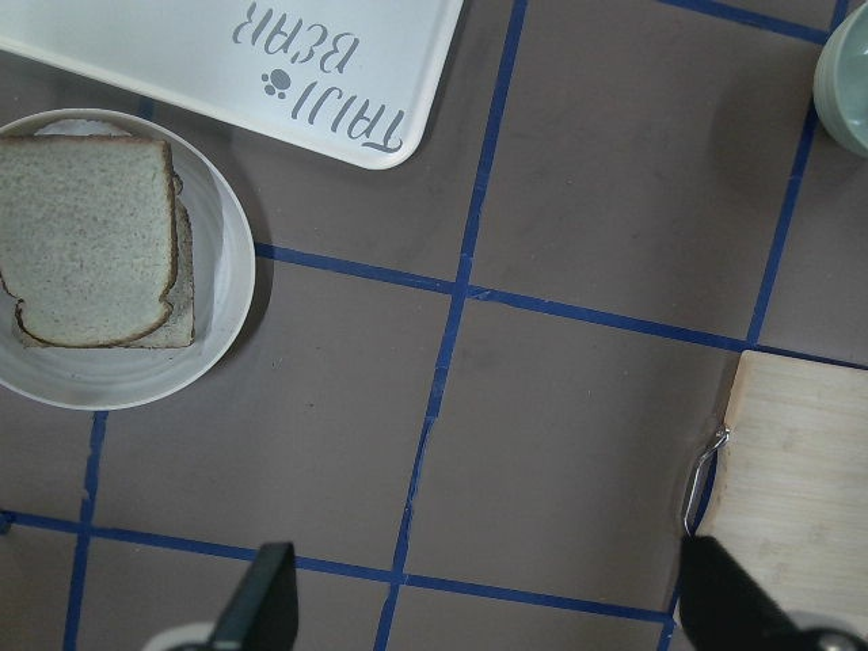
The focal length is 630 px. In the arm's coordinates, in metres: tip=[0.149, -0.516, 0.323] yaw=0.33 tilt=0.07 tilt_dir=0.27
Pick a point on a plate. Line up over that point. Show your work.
Plate: at (91, 379)
Spot straight below the gripper: (425, 360)
Error right in the image ≈ -0.241 m
Error up in the image ≈ -0.004 m
Image right, in the arm's axes = (cos(yaw), sin(yaw)) = (cos(0.33), sin(0.33)) = (0.946, 0.324)
Image up, in the arm's axes = (-sin(yaw), cos(yaw)) = (-0.324, 0.946)
Move = error right * image right + error up * image up = -0.241 * (0.946, 0.324) + (-0.004) * (-0.324, 0.946) = (-0.227, -0.082) m
New position = tip + move = (0.149, -0.516) + (-0.227, -0.082) = (-0.078, -0.598) m
Distance to move = sqrt((-0.227)^2 + (-0.082)^2) = 0.241 m
Lined up before moving (within 0.02 m)? 0.241 >= 0.02, so no
